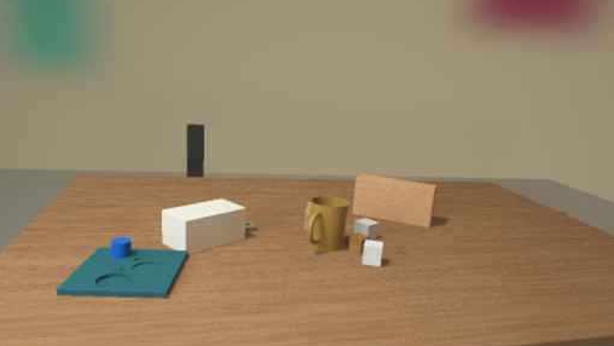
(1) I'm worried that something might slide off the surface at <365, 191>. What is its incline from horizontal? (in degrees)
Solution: 90 deg.
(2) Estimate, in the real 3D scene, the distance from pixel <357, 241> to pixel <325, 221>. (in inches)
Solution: 3.0 inches.
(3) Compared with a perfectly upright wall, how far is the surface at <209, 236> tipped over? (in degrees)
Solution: 0 deg.
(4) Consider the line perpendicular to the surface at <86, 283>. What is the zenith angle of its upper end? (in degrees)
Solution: 1 deg.
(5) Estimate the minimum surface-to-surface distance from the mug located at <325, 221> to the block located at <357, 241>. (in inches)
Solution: 0.5 inches.
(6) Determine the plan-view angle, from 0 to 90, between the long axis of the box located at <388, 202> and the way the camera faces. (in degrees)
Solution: 69 deg.
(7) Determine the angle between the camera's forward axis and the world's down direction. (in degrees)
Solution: 77 deg.
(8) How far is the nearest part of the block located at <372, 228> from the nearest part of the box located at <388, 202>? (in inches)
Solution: 4.8 inches.
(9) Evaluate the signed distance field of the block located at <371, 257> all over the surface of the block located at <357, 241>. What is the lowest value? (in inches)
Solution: 1.0 inches.
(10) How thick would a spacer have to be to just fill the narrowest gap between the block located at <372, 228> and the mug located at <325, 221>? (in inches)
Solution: 2.0 inches.
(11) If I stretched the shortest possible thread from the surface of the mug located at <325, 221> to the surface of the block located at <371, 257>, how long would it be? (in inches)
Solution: 2.1 inches.
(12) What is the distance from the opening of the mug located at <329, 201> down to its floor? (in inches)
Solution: 3.5 inches.
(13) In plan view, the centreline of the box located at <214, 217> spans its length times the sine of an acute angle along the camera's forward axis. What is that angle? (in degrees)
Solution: 47 deg.
